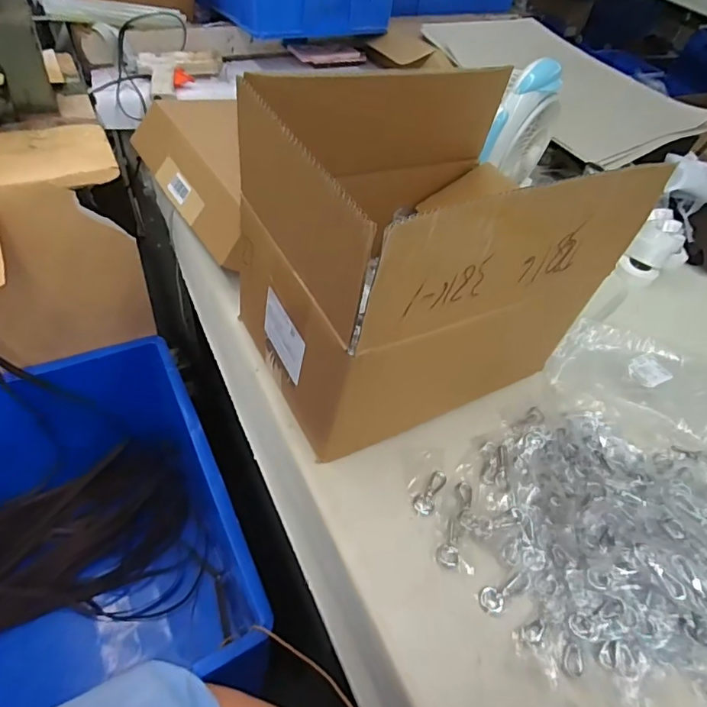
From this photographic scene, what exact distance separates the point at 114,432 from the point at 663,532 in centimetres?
106.3

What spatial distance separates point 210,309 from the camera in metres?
0.759

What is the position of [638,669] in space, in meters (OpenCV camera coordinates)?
(0.265, 0.293, 0.459)

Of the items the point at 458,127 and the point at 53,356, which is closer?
the point at 458,127

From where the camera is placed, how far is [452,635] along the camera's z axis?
1.523 feet

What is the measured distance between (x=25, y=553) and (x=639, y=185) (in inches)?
51.98

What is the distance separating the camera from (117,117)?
0.963 m

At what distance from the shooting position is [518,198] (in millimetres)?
396

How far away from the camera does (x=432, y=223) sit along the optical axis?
361 millimetres

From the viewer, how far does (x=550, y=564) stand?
504mm

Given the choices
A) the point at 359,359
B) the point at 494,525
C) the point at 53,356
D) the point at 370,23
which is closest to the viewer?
the point at 359,359

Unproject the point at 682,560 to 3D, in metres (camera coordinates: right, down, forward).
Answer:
(0.334, 0.210, 0.502)

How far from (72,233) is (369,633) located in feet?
2.404

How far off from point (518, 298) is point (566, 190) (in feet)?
0.365

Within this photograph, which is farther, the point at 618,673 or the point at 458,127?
the point at 458,127

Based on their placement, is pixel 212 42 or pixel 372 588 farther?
pixel 212 42

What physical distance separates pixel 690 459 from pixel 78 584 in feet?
3.877

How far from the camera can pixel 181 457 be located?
3.835 ft

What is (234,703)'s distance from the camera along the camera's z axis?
1.149 feet

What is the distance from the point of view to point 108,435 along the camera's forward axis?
1.130m

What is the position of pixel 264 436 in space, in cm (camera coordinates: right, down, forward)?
(-11.2, 10.4, 62.1)

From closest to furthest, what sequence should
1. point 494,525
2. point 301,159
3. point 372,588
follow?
point 301,159, point 372,588, point 494,525

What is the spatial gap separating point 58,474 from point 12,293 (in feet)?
1.661
